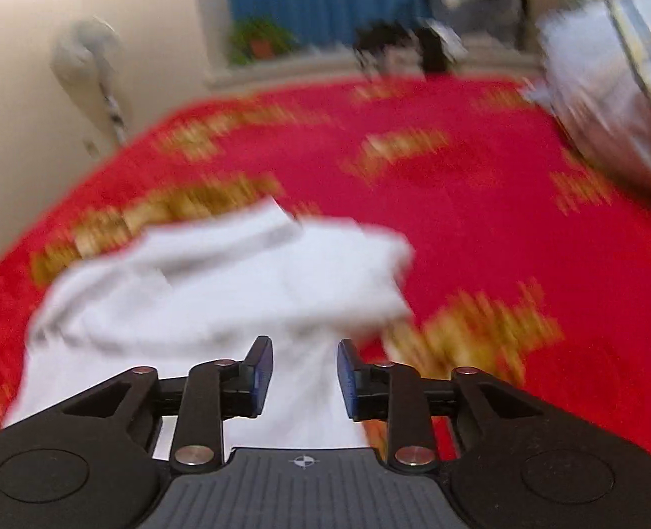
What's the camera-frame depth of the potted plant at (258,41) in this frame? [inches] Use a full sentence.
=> The distance between the lens and the potted plant at (258,41) is 80.7in.
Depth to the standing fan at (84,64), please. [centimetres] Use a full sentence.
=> The standing fan at (84,64) appears at a camera distance of 149.3cm.
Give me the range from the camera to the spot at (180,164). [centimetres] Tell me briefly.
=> The spot at (180,164) is at a depth of 89.0cm.
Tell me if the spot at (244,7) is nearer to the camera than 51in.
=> No
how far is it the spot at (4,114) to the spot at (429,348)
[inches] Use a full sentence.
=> As the crow flies, the spot at (4,114) to the spot at (429,348) is 80.8in.
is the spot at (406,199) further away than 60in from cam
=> No
